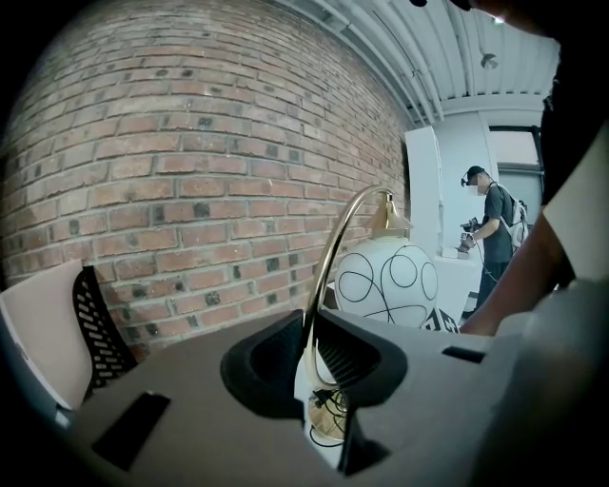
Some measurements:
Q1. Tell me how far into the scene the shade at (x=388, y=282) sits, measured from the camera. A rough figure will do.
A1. 0.12 m or so.

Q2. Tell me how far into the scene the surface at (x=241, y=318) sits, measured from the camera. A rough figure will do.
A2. 0.39 m or so.

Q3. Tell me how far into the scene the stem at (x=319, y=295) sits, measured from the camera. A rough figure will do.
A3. 0.10 m or so.

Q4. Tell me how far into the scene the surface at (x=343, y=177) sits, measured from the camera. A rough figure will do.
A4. 0.59 m or so.

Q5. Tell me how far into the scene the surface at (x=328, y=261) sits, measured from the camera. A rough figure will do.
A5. 0.10 m or so.

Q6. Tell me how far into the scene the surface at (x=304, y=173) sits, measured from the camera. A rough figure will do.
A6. 0.47 m or so.

